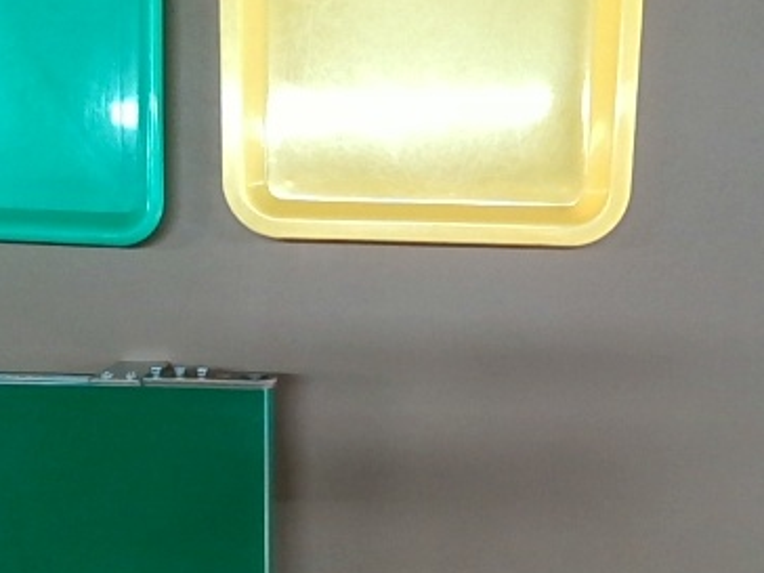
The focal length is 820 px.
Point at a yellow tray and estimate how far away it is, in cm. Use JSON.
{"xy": [431, 3], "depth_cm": 52.9}
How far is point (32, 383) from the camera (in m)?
0.505
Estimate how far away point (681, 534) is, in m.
0.595
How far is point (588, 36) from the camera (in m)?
0.532
